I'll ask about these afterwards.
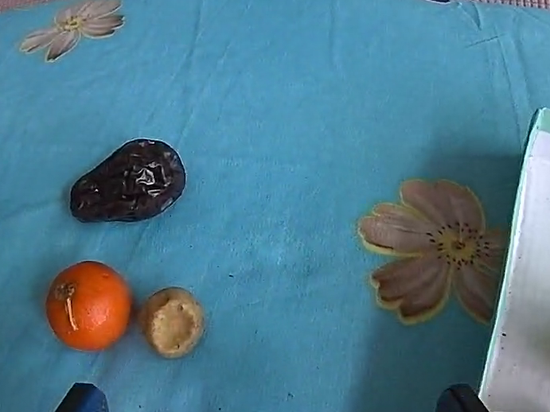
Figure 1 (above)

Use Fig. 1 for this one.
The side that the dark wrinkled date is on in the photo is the left.
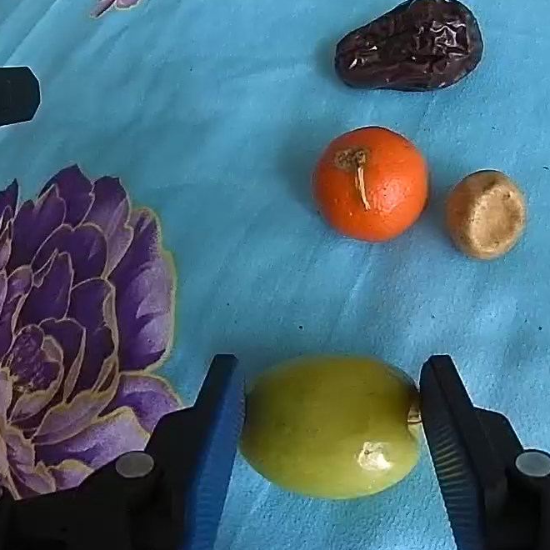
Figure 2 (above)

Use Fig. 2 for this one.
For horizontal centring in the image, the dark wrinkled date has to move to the left.
